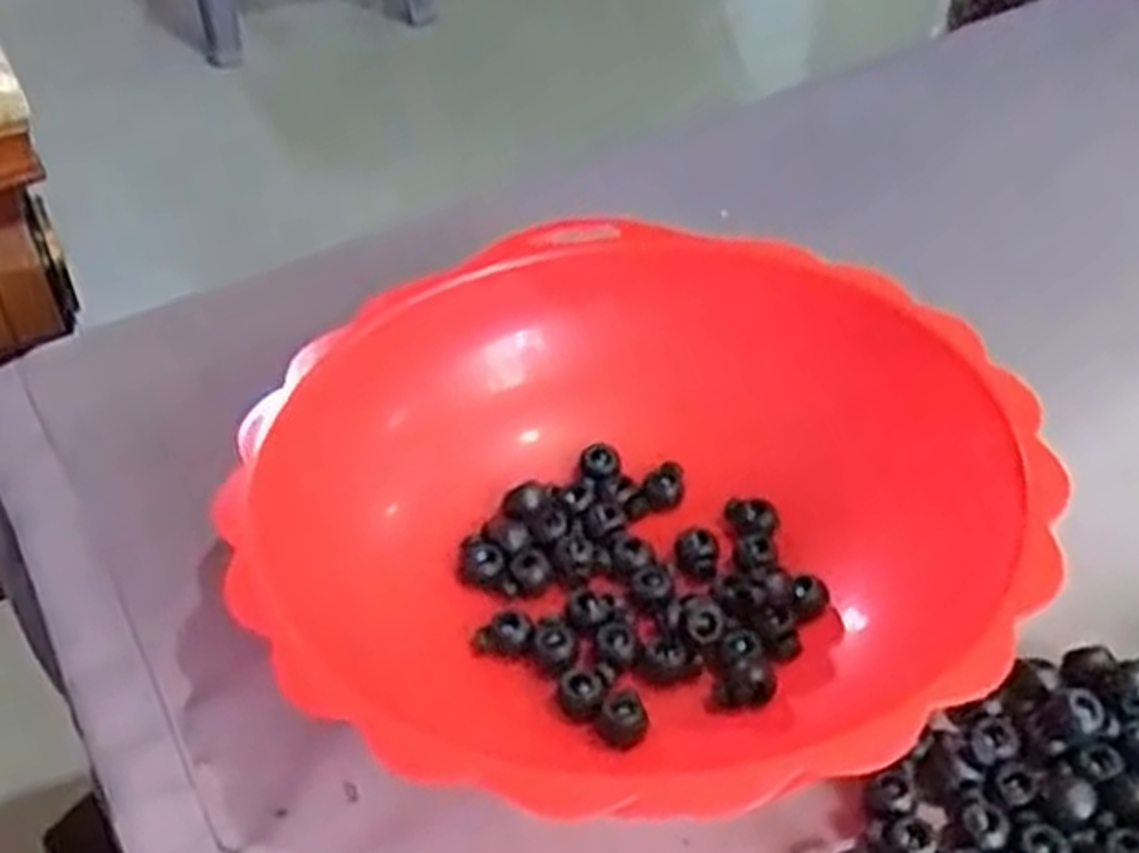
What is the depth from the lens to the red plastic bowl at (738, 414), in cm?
42.5
